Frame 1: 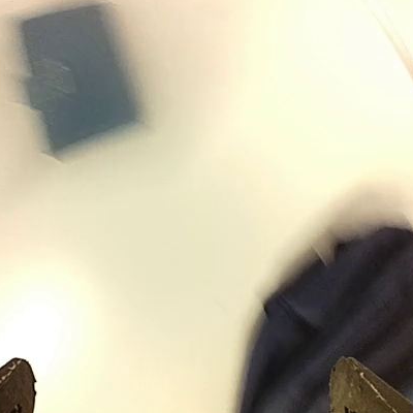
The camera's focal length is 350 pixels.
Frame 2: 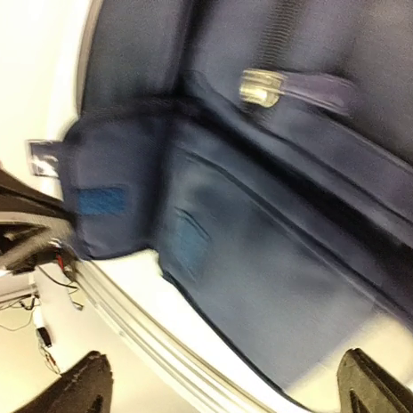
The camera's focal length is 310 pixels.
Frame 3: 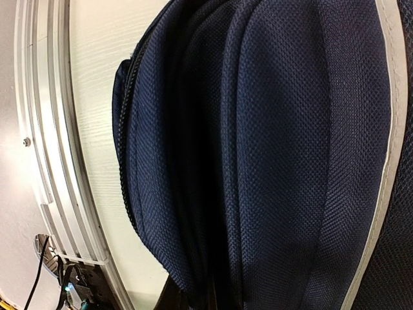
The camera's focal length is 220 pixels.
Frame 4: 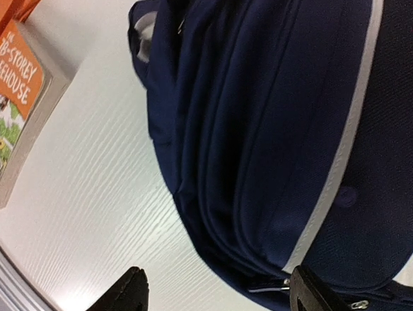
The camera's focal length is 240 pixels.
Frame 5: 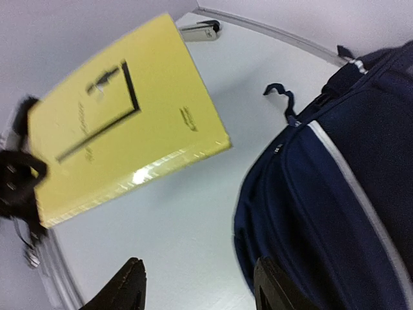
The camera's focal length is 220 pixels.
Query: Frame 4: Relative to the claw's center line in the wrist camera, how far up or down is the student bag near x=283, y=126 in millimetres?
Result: Up by 42 millimetres
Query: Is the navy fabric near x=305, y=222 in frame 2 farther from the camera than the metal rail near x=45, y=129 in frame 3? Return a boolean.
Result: False
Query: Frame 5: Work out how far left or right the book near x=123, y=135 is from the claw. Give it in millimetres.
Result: Left by 67 millimetres
